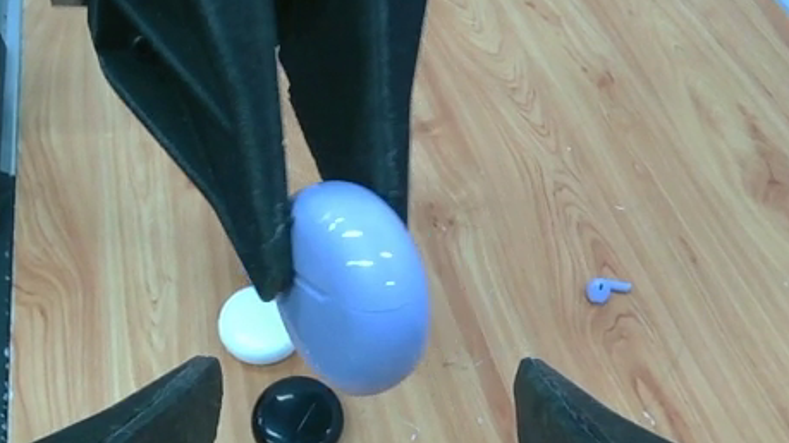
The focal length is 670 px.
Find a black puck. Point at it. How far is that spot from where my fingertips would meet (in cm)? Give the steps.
Where the fingertips would meet: pixel (366, 375), depth ≈ 14.9 cm
Black puck: pixel (299, 412), depth ≈ 35.3 cm
Forward = object depth − fingertip depth = 35.3 − 14.9 = 20.4 cm
Right of the fingertips ≈ -4.4 cm
Down from the fingertips ≈ 4.7 cm
Distance = √(forward² + right² + down²) = √(20.4² + (-4.4)² + 4.7²) = 21.4 cm
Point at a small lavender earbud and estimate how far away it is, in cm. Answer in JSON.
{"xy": [600, 287], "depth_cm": 44.1}
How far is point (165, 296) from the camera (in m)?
0.407
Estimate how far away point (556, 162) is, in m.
0.510
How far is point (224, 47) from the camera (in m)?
0.128
